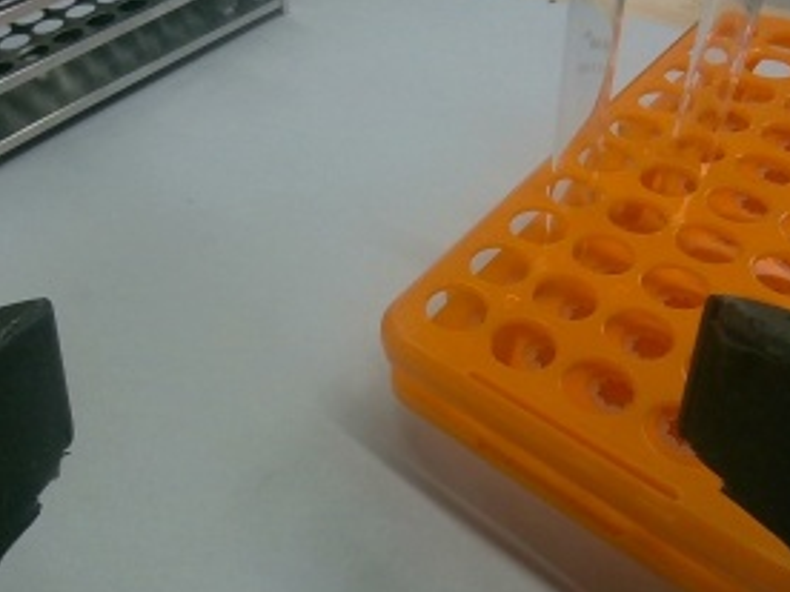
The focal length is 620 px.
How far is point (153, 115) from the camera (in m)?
0.374
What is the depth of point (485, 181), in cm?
29.7
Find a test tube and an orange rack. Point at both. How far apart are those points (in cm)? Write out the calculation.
Test tube: at (588, 75), depth ~ 18.6 cm
Orange rack: at (542, 330), depth ~ 17.4 cm
Difference across the image ~ 7.8 cm
Depth difference = 18.6 - 17.4 = 1.2 cm
Straight-line distance = sqrt(difference across the image**2 + depth difference**2) = sqrt(7.8**2 + 1.2**2) = 7.9 cm
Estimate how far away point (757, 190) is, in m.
0.201
